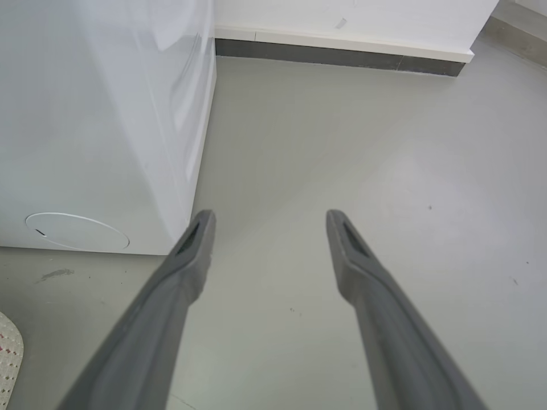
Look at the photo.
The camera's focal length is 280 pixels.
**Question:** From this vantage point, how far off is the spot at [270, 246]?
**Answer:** about 45.3 cm

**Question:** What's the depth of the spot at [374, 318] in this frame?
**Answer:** about 7.2 cm

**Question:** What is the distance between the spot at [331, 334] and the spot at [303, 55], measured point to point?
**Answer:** about 68.9 cm

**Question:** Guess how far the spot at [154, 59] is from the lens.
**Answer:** about 23.5 cm

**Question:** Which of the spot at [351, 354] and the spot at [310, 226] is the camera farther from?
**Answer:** the spot at [310, 226]

